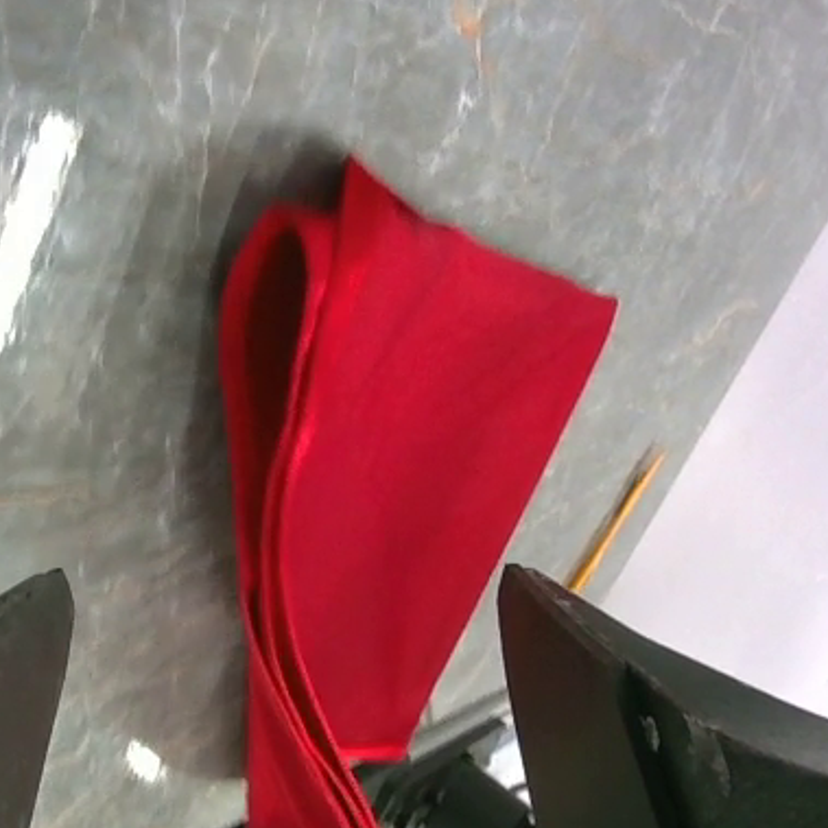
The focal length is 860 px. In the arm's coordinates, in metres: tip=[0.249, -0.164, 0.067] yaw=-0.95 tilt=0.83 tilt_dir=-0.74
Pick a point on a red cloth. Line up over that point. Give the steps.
Red cloth: pixel (407, 365)
Spot straight below the gripper: (66, 439)
Offset right in the picture ≈ 0.114 m
Offset up in the picture ≈ -0.033 m (measured parallel to the ground, though from here the point appears above the landing spot)
Picture right, in the arm's axes = (cos(yaw), sin(yaw)) = (cos(-0.95), sin(-0.95)) = (0.582, -0.813)
Picture up, in the arm's axes = (-sin(yaw), cos(yaw)) = (0.813, 0.582)
Move = offset right × picture right + offset up × picture up = 0.114 × (0.582, -0.813) + (-0.033) × (0.813, 0.582) = (0.040, -0.112) m
New position = tip + move = (0.249, -0.164) + (0.040, -0.112) = (0.289, -0.276) m
Distance to move = √(0.040² + (-0.112)²) = 0.119 m
Lined up to begin with (within 0.02 m)? 0.119 ≥ 0.02, so no
